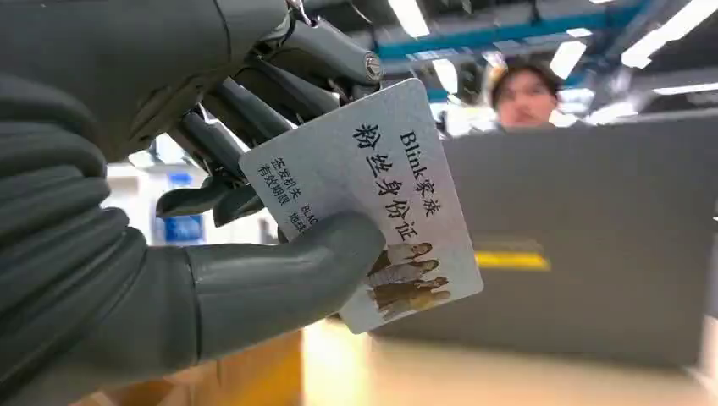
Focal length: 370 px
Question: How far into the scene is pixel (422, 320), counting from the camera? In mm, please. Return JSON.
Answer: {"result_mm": 439}

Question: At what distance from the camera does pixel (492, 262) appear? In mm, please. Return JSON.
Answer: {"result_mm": 394}

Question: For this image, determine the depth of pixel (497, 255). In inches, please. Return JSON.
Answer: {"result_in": 15.4}

